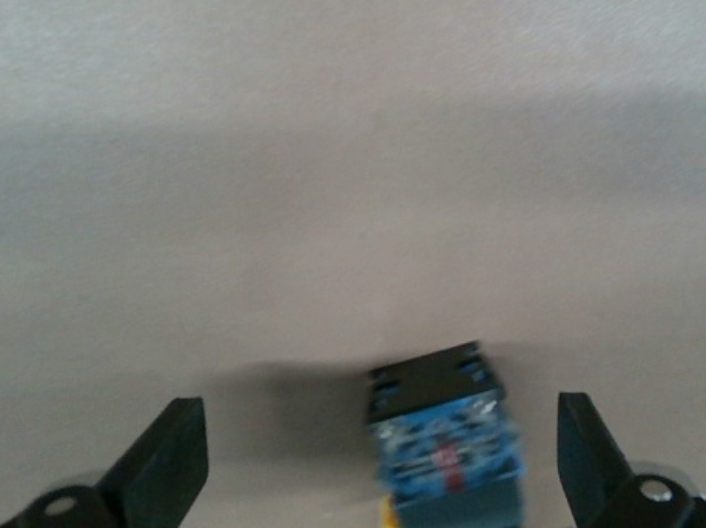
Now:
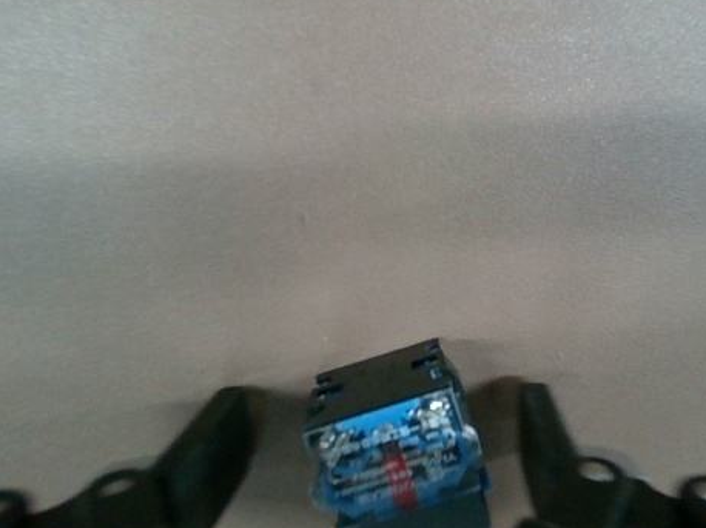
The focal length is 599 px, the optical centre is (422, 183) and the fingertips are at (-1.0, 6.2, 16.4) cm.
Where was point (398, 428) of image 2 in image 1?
[448, 422]
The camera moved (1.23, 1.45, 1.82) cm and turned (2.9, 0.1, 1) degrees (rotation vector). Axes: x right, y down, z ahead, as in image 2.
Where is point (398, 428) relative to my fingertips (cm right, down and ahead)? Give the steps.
In image 1: (448, 422)
Lens distortion: small
Without the rotation = (448, 422) rotated by (-2.9, -0.1, -1) degrees = (452, 457)
Disparity in x = 452 − 398 = 54 px
Pixels from centre = 452 − 422 = 30 px
Depth = (focal length × move right − pixels from centre × move ahead) ÷ disparity = (599 × 1.23 − 30 × 1.82) ÷ 54 = (736.77 − 54.6) ÷ 54 = 682.17 ÷ 54 = 12.6 cm
Right of the camera = (x − centre x) × depth ÷ focal length = (398 − 422) × 12.6 ÷ 599 = -0.5 cm
Down from the camera = (y − centre y) × depth ÷ focal length = (428 − 183) × 12.6 ÷ 599 = 5.2 cm
From the fingertips = (right, down, depth) − fingertips = (-0.5, 5.2, 12.6) − (-1.0, 6.2, 16.4) = (0.5, -1.0, -3.8) cm
Between the fingers? maybe
